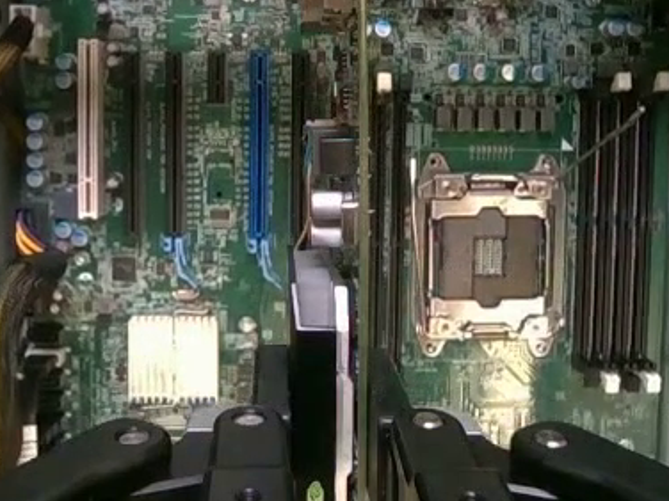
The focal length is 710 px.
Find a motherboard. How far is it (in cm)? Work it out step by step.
Position in the image: (194, 100)
Opposite edges: (24, 176), (666, 189)
Size in pixels = sqrt((666 - 24)**2 + (189 - 176)**2) = 642 px
Actual size ~ 31.7 cm
Distance = focal length * actual size / size in pixels = 710 * 31.7 / 642 = 35.1 cm
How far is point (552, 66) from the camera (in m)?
0.35
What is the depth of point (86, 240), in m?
0.34
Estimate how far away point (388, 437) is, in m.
0.12
